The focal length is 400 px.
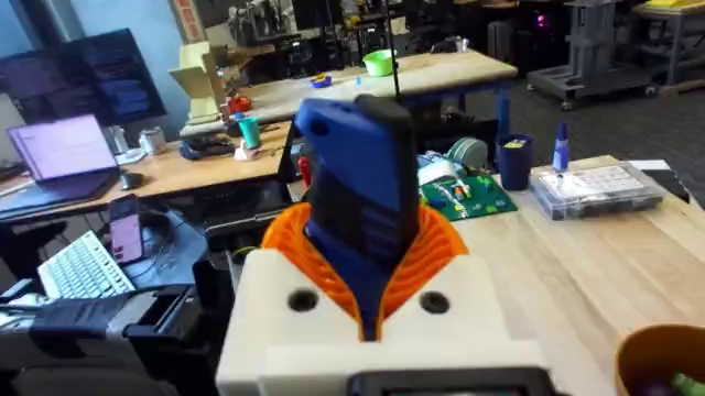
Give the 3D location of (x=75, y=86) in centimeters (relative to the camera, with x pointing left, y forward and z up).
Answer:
(113.5, 161.7, 42.6)

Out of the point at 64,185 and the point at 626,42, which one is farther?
the point at 626,42

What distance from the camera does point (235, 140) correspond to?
179.7cm

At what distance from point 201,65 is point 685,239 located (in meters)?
2.196

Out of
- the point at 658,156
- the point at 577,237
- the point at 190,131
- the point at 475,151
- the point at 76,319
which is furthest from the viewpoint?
the point at 658,156

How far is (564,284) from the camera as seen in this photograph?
590 millimetres

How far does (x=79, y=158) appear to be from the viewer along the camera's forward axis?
65.08 inches

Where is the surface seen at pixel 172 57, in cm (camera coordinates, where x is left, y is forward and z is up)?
(121.8, 264.8, 88.6)

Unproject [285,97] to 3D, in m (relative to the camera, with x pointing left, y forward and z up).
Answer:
(0.421, 2.366, 0.557)

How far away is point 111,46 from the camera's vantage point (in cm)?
157.0

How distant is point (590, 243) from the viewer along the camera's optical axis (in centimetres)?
65.9

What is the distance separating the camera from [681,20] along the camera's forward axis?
3224mm

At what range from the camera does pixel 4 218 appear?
147.6cm

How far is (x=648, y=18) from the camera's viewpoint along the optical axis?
3.602m

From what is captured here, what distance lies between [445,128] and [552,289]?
1.893 meters

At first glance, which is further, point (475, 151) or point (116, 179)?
point (116, 179)

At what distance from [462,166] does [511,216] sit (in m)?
0.291

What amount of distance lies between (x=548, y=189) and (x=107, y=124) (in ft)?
5.647

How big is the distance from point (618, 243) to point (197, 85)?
2.163 m

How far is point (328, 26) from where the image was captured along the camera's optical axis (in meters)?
4.381

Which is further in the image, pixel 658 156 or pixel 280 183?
pixel 658 156

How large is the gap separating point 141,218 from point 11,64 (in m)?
1.207

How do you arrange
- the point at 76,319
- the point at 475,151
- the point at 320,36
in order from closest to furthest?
the point at 76,319, the point at 475,151, the point at 320,36
